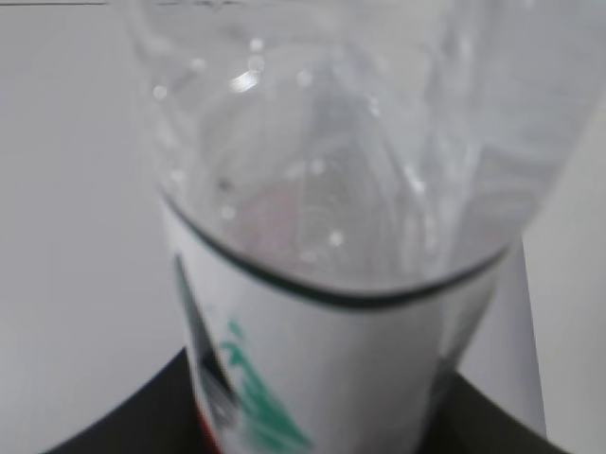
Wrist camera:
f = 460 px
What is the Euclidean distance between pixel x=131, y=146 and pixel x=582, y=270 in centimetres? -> roughly 32.3 centimeters
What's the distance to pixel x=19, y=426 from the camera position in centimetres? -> roughly 31.4 centimeters
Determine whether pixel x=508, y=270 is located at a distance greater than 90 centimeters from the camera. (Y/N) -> N
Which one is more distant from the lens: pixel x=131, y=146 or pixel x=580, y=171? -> pixel x=131, y=146
